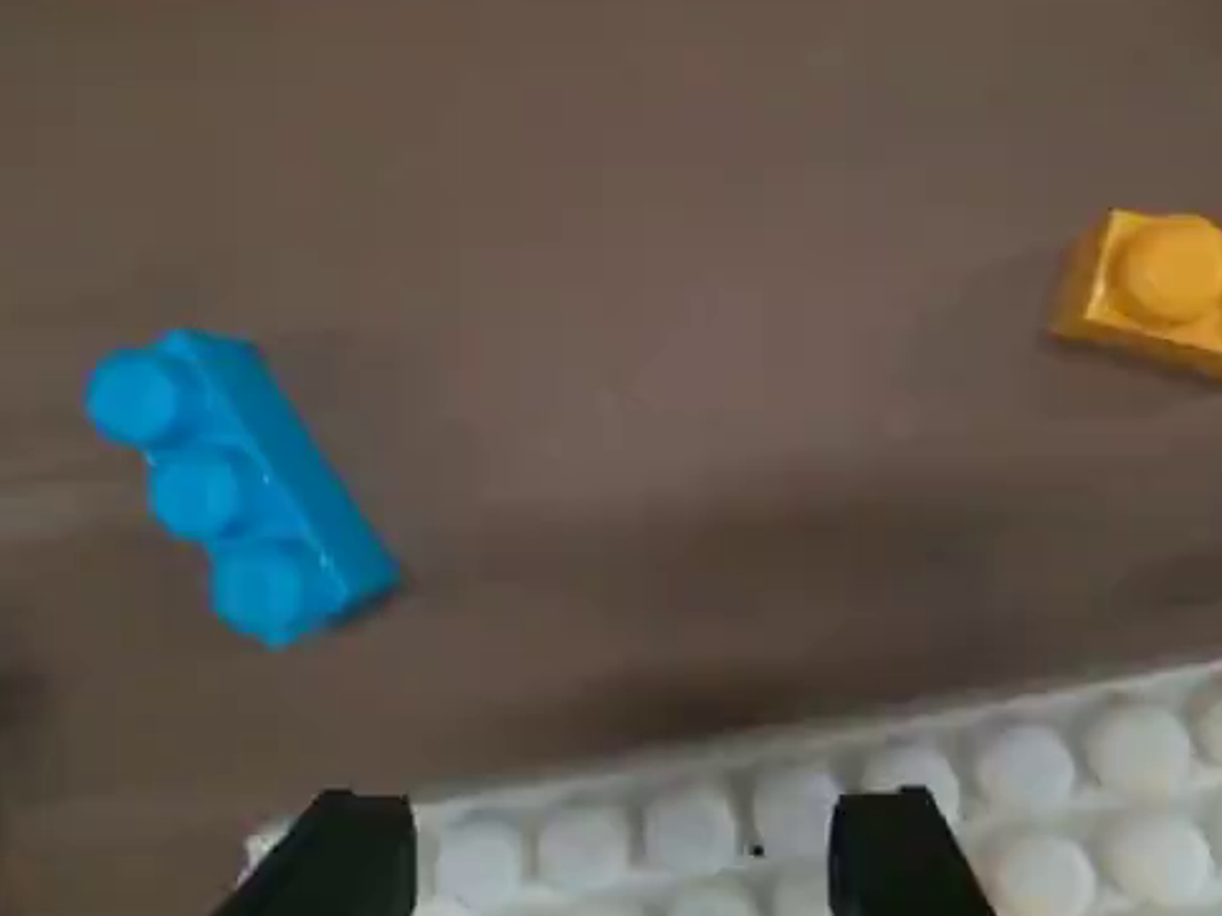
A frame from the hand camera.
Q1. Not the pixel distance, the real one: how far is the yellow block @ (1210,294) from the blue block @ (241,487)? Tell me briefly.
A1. 10.3 in or so.

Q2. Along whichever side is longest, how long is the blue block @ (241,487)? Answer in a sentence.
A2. It's about 3.7 in long.

